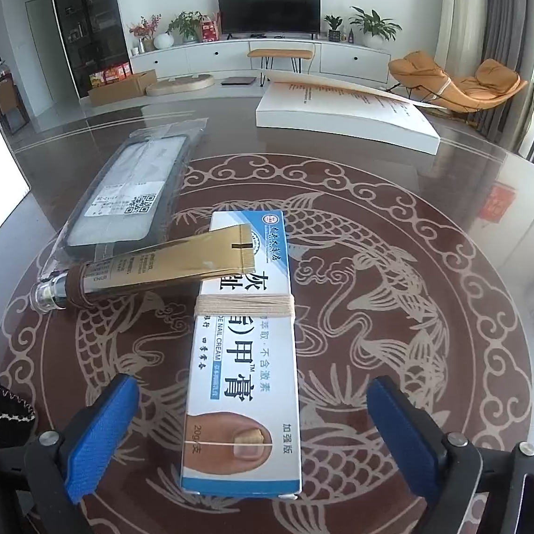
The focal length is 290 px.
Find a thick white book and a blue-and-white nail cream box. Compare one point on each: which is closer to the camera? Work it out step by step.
Thick white book: at (344, 110), depth ≈ 25.3 cm
Blue-and-white nail cream box: at (244, 373), depth ≈ 10.6 cm
Comparison: 10.6 < 25.3
Answer: blue-and-white nail cream box
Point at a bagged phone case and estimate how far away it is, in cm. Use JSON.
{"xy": [134, 195], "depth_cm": 19.9}
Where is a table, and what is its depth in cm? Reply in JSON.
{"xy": [457, 237], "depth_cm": 17.6}
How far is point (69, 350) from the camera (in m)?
0.142
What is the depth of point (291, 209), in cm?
19.5
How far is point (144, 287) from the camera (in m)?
0.133
